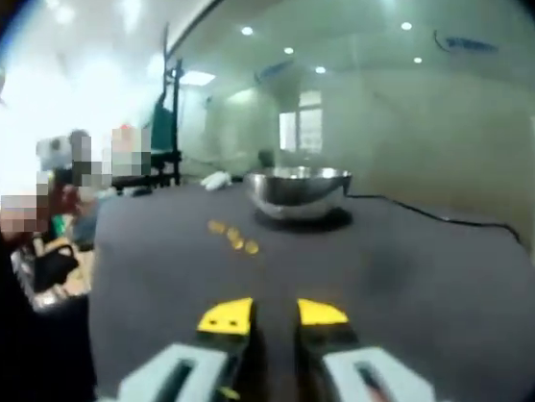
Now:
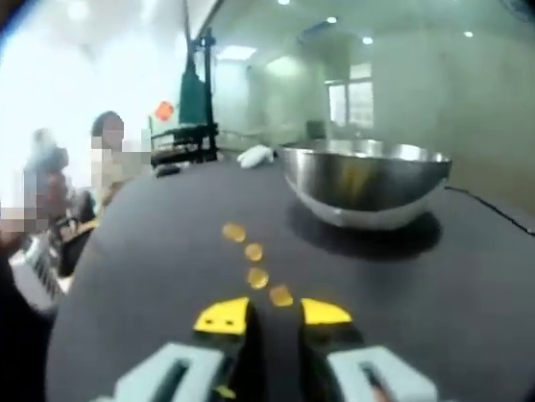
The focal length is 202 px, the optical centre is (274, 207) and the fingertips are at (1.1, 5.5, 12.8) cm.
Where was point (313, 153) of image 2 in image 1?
[267, 178]
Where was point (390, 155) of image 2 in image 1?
[315, 175]
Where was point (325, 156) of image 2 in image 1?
[273, 179]
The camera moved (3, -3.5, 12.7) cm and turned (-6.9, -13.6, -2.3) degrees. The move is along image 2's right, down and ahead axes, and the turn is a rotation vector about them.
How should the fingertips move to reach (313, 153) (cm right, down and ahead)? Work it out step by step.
Match in image 1: (267, 178)
Lens distortion: small
Corrected for the turn = (267, 178) rotated by (6.9, 13.6, 2.3) degrees = (318, 152)
Shift in x = 318 − 313 = 5 px, too small to triangulate
Depth ≈ 14.6 cm
Right of the camera ≈ 2.9 cm
Down from the camera ≈ -4.1 cm
From the fingertips = (right, down, depth) − fingertips = (2.9, -4.1, 14.6) − (1.1, 5.5, 12.8) = (1.8, -9.6, 1.8) cm
Between the fingers? no
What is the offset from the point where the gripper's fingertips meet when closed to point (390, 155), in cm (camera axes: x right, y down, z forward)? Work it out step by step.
Match in image 1: (315, 175)
Lens distortion: too large to triangulate
Depth ≈ 25.7 cm
Right of the camera ≈ 17.1 cm
Down from the camera ≈ -7.8 cm
From the fingertips = (right, down, depth) − fingertips = (17.1, -7.8, 25.7) − (1.1, 5.5, 12.8) = (16.0, -13.3, 12.9) cm
Between the fingers? no
